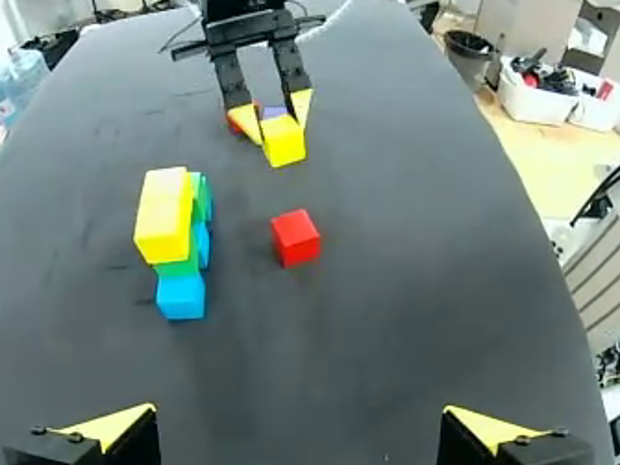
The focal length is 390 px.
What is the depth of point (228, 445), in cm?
25.0
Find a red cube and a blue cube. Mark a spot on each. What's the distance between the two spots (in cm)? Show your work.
Red cube: pixel (293, 232), depth: about 30.7 cm
Blue cube: pixel (178, 293), depth: about 27.9 cm
Difference across the image: about 9.7 cm
Depth difference = 30.7 - 27.9 = 2.8 cm
Total distance = sqrt(difference across the image^2 + depth difference^2) = sqrt(9.7^2 + 2.8^2) = 10.1 cm
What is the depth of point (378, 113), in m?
0.436
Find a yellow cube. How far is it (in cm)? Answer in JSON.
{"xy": [282, 130], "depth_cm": 30.8}
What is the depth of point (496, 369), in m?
0.273
